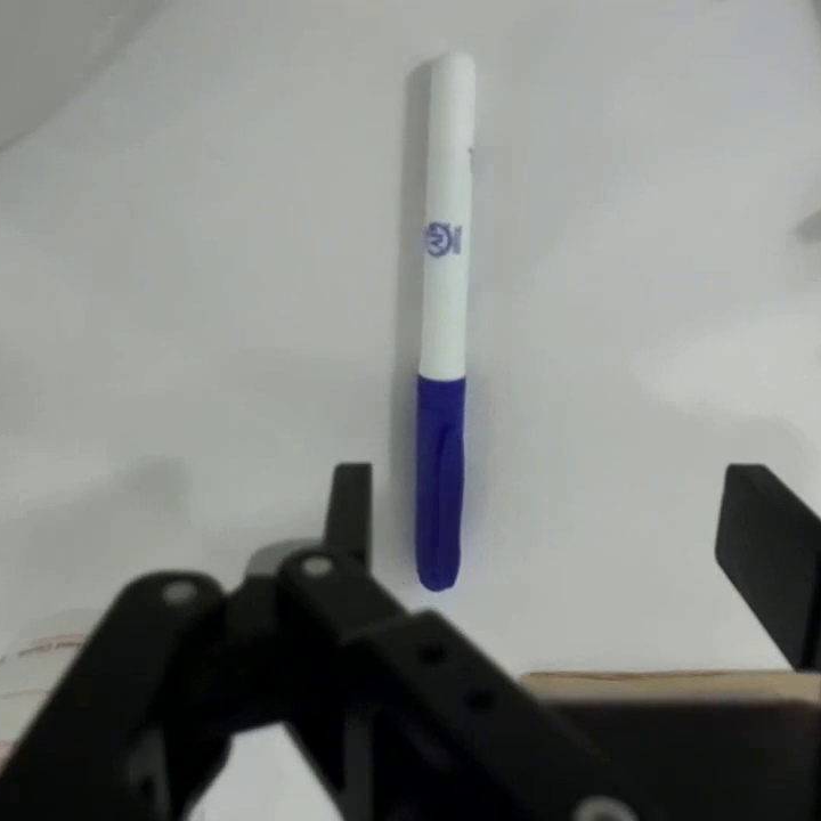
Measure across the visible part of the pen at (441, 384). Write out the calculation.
Actual size ≈ 13.6 cm
Edges: (435, 590), (453, 54)
Apparent size = √((453 - 435)² + (590 - 54)²) = 536 px
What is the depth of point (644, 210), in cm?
20.2
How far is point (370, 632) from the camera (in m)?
0.098
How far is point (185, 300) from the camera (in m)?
0.205
